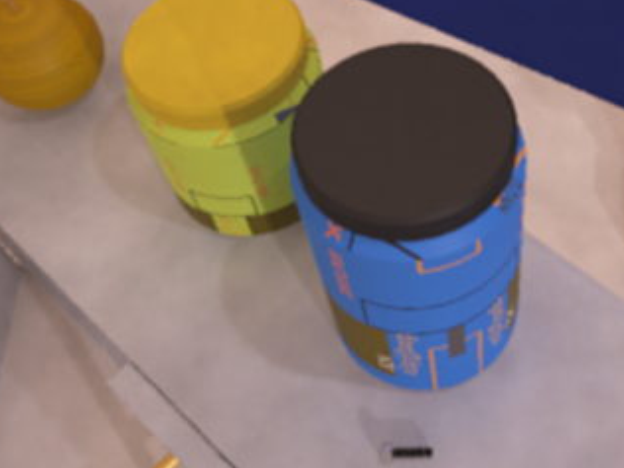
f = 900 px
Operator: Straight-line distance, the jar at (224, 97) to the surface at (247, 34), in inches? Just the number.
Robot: 1.4
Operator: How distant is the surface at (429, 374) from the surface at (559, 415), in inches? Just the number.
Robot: 2.4
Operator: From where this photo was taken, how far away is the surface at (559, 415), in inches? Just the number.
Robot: 15.5
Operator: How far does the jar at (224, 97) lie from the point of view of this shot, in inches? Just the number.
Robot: 15.1
